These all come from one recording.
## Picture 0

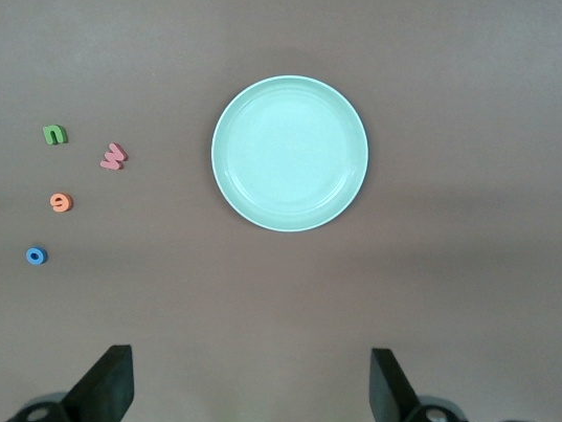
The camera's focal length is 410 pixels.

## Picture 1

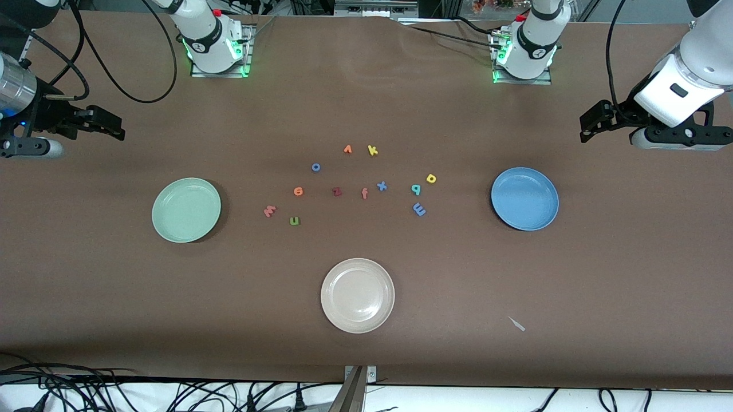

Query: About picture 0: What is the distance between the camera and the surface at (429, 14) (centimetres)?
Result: approx. 49.0cm
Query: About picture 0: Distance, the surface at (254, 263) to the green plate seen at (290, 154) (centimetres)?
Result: approx. 16.5cm
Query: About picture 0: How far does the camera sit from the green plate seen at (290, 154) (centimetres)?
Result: approx. 53.4cm
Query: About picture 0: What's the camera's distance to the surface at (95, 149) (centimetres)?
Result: approx. 54.1cm
